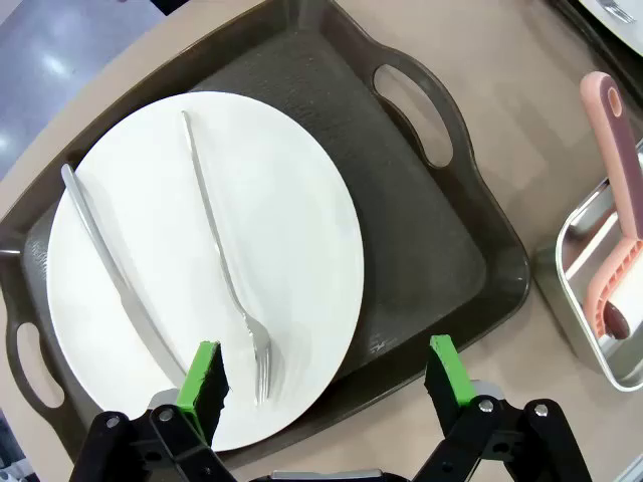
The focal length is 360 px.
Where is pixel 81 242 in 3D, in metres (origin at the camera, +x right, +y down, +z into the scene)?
(-0.189, -0.003, 0.247)

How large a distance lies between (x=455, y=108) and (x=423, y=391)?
0.183 metres

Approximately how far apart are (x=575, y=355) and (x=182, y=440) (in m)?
0.261

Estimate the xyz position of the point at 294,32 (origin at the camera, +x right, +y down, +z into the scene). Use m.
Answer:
(-0.021, -0.171, 0.258)

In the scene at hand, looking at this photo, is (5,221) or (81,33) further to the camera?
(81,33)

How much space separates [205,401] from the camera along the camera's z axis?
11.0 centimetres

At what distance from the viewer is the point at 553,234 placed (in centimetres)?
22.3

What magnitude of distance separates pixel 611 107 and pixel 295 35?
0.231 meters

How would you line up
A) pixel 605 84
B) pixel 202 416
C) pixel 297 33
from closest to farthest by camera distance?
pixel 202 416 → pixel 605 84 → pixel 297 33

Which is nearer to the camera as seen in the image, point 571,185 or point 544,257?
point 544,257

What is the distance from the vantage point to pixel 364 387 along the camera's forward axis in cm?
21.3

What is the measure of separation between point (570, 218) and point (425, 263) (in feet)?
0.318

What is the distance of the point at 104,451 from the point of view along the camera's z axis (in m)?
0.074

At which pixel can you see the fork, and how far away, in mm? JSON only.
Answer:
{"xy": [225, 262], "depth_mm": 229}

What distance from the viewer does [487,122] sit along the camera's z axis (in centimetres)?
23.8

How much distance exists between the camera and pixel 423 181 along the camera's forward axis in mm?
236

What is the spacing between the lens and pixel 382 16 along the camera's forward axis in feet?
0.842

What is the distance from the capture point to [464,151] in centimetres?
20.9
